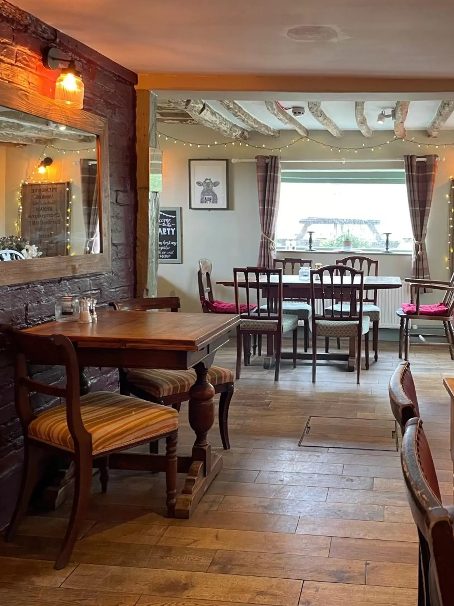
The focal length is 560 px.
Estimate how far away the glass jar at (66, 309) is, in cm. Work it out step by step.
Edges: (66, 295), (66, 320)
True size ≈ 11.5 cm
Size in pixels = 320 - 295 = 25 px
Distance = focal length * true size / size in pixels = 560 * 11.5 / 25 = 257.6 cm
